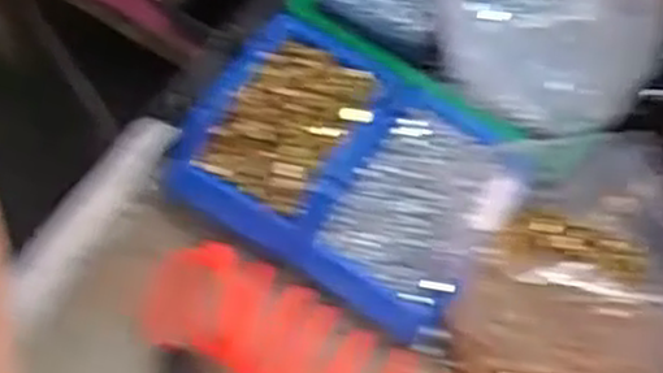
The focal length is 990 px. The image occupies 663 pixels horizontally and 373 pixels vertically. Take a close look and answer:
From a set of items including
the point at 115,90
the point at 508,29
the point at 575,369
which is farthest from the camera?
the point at 115,90

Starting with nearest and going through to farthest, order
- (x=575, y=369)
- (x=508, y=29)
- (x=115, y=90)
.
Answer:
(x=575, y=369) < (x=508, y=29) < (x=115, y=90)

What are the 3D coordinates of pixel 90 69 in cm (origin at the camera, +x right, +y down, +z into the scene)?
(-35.5, -17.2, 143.4)

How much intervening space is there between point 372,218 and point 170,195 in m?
0.145

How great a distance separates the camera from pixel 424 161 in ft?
2.290

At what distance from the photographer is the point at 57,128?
1.477 m

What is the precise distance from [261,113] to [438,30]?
5.73 inches

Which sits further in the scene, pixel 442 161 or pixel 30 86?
pixel 30 86

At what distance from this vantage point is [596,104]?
705mm

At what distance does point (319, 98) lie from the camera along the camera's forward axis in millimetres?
703

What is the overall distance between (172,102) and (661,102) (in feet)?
1.261

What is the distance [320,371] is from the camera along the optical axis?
0.660 m

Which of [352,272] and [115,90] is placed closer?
[352,272]

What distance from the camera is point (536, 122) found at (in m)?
0.702

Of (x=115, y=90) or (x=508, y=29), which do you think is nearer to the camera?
(x=508, y=29)

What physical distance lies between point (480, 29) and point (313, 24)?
0.403 ft

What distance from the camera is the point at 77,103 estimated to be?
1.456 metres

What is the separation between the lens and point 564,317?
66.0 centimetres

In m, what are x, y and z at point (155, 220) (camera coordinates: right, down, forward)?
(-0.129, 0.025, 0.722)

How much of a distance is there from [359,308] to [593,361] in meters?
0.155

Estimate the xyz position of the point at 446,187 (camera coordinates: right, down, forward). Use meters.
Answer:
(0.080, 0.001, 0.690)

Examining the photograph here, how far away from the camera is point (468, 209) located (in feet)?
2.250

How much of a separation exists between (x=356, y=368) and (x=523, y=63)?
24.8cm
